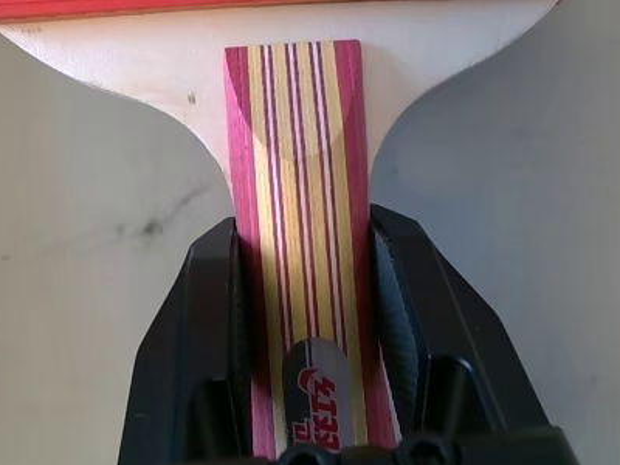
**Question:** What's the straight distance from the spot at pixel <31, 95> over to the striped wooden handle at <298, 137>? Roughly is fine.
**Answer:** 0.07 m

**Question:** Find the depth of the striped wooden handle at <298, 137>. Roughly is fine.
**Answer:** Somewhere near 0.11 m.

**Question:** What's the straight distance from the spot at pixel <290, 70> over to the spot at pixel <504, 107>? Roughly is fine.
**Answer:** That's roughly 0.06 m.

**Question:** The spot at pixel <290, 70> is how far from the camera? Roughly is fine.
**Answer:** About 0.11 m.

**Question:** Who's closer to the camera, the spot at pixel <504, 107> or the spot at pixel <324, 34>?
**Answer:** I'd say the spot at pixel <324, 34>.

